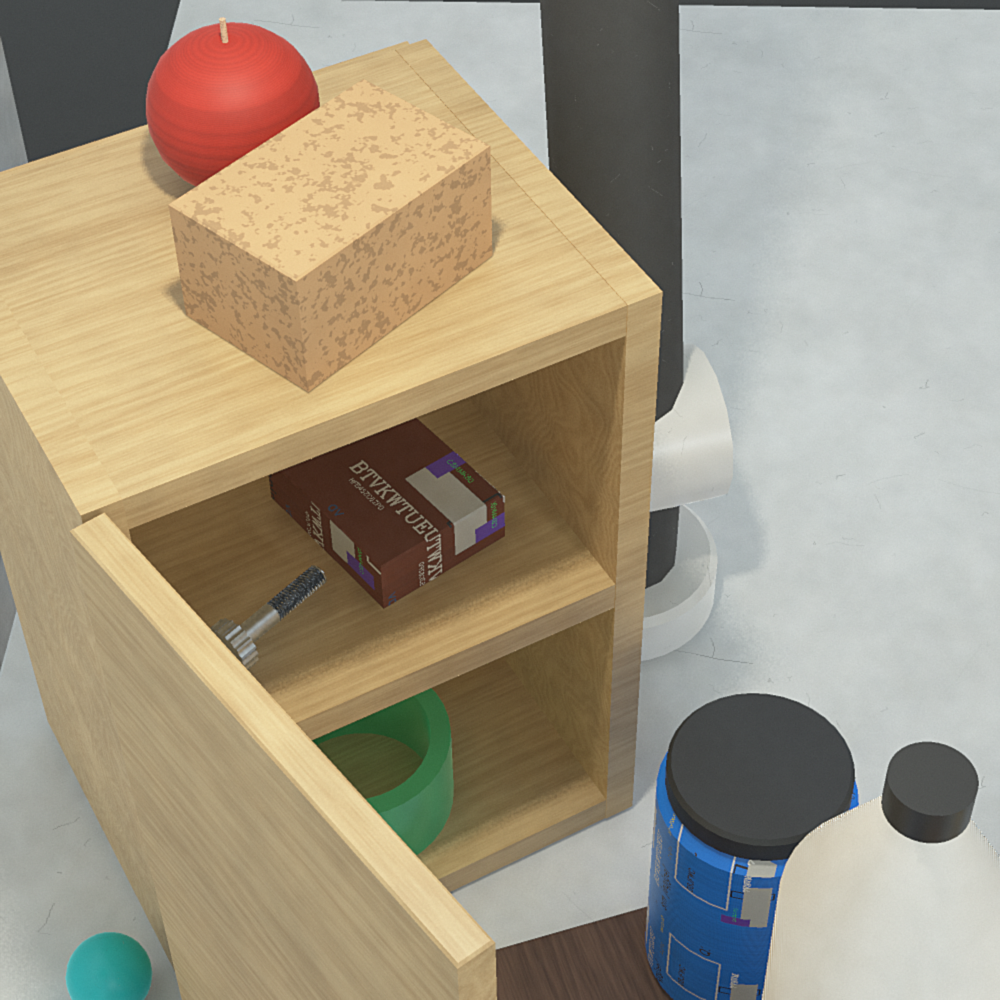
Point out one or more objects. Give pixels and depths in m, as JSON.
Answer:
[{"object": "bolt", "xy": [266, 617], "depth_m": 0.889}, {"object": "box", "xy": [393, 508], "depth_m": 0.915}]

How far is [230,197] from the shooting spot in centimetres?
76.2

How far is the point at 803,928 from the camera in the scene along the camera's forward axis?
2.387 feet

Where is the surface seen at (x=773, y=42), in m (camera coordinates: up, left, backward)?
(0.335, -0.200, -1.522)

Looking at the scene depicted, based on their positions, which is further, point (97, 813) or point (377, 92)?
point (97, 813)

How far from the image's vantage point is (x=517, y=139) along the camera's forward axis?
0.875 m

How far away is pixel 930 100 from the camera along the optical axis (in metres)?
1.470

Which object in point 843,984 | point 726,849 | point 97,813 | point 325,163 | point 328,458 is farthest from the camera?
point 97,813

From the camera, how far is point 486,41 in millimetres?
1527

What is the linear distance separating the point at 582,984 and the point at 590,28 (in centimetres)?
44.2

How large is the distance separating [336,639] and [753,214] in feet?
1.955

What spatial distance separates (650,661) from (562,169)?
0.972 ft

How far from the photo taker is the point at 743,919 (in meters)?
0.897

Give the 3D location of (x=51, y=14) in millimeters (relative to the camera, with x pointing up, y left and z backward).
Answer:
(680, 628, -2913)

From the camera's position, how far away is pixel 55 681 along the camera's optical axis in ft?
3.259

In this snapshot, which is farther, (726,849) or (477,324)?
(726,849)

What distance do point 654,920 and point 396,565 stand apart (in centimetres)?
20.9

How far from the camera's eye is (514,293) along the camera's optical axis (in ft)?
2.649
